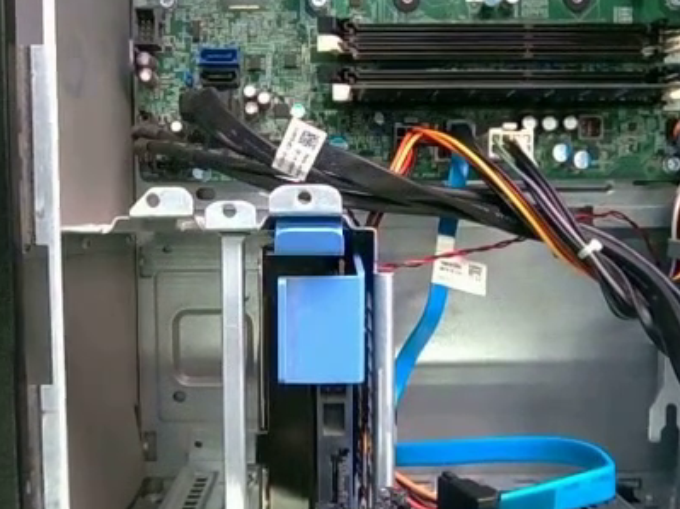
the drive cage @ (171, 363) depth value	31.4 cm
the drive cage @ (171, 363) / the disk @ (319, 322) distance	17.2 cm
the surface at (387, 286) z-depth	17.3 cm
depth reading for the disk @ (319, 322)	16.2 cm
